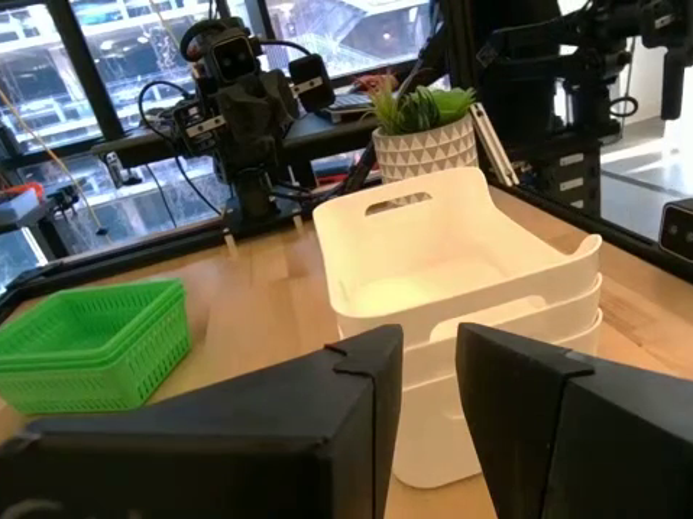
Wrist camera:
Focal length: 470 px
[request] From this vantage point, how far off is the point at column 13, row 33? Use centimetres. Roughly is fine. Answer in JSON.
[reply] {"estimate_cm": 223}
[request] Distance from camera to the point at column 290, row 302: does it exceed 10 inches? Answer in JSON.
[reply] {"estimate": true}
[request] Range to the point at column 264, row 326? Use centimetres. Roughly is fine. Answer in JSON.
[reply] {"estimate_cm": 50}
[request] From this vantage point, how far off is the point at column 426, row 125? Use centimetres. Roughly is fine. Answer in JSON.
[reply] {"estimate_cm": 58}
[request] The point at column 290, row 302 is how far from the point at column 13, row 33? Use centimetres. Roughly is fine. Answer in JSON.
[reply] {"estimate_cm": 245}
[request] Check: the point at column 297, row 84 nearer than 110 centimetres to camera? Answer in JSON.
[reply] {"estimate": true}
